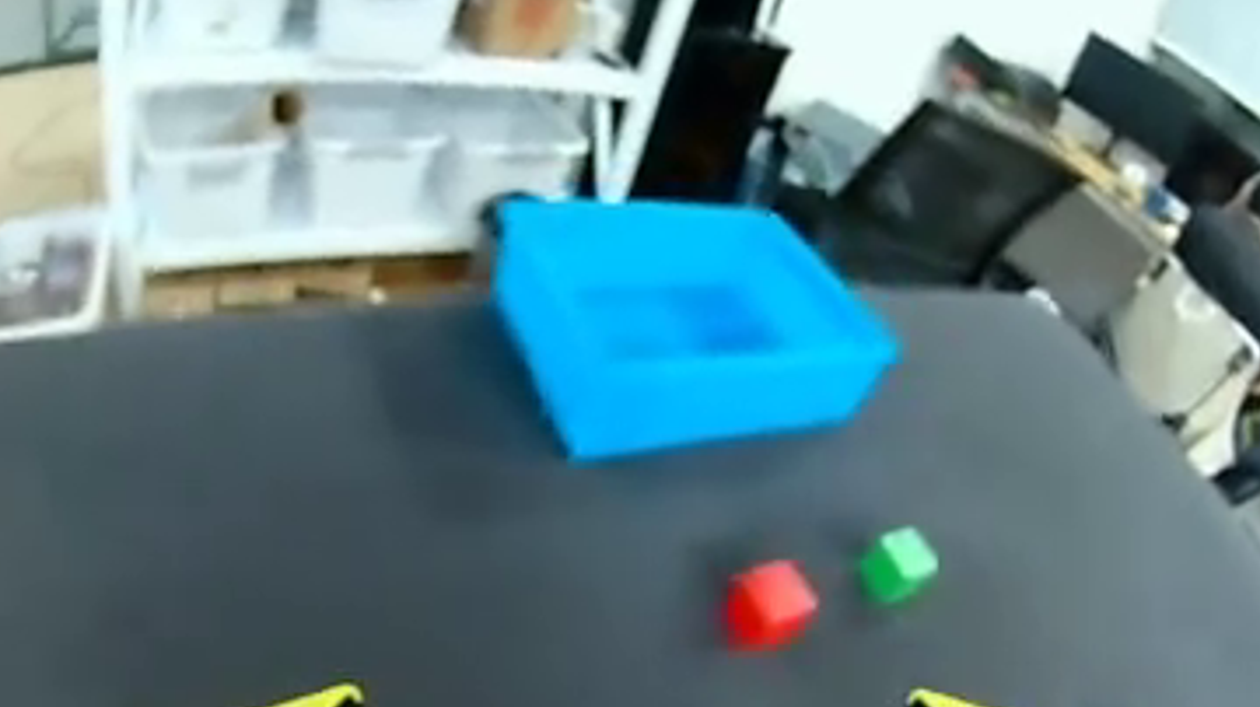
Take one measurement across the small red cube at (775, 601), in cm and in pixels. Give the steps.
Real size: about 4.5 cm
Edge pixels: (728, 625), (810, 584)
Size in pixels = sqrt((810 - 728)^2 + (625 - 584)^2) = 92 px
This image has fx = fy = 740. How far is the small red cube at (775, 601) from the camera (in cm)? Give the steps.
Depth = focal length * real size / size in pixels = 740 * 4.5 / 92 = 36.2 cm
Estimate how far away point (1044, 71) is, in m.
2.552
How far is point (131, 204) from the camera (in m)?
1.168
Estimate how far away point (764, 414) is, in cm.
46.1
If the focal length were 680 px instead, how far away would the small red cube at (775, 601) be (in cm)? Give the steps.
Depth = focal length * real size / size in pixels = 680 * 4.5 / 92 = 33.3 cm
